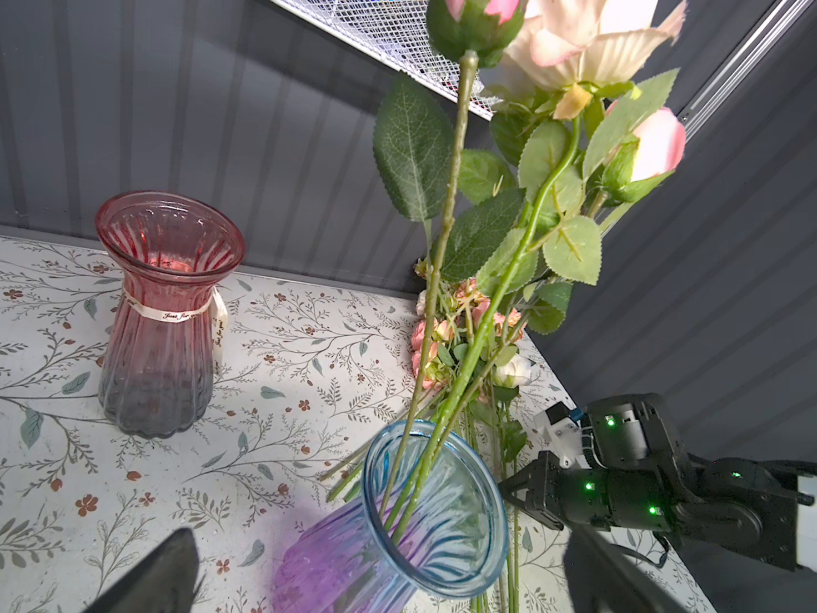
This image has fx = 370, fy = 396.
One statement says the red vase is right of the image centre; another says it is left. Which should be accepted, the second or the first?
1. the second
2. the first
1
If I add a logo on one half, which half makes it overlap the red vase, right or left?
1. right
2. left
2
